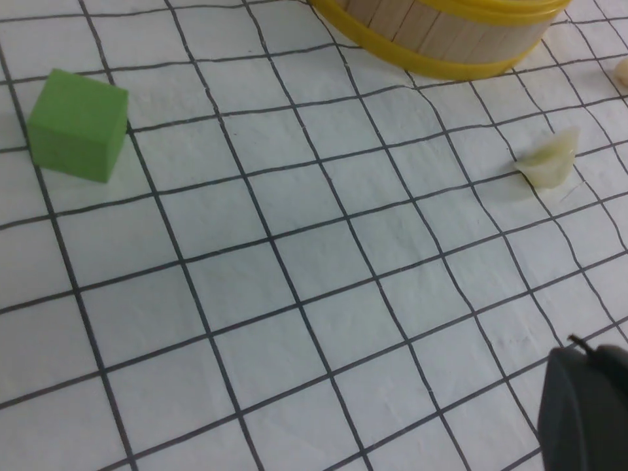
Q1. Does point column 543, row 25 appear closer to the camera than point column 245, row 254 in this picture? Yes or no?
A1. no

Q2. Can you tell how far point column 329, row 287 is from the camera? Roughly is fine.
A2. Close to 320 mm.

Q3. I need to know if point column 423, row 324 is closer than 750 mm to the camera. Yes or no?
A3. yes

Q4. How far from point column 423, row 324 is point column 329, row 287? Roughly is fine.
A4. My estimate is 58 mm.

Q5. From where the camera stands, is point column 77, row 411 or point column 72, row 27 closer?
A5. The nearer one is point column 77, row 411.

